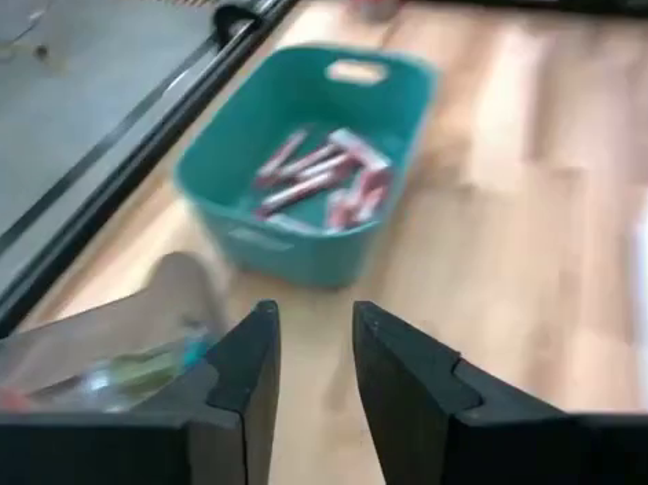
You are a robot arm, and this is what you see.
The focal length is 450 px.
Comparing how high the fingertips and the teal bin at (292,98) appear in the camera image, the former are lower.
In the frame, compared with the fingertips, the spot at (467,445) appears lower.
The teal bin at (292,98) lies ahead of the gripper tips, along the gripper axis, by 33.7 cm.
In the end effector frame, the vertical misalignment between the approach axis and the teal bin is 4.0 cm up.
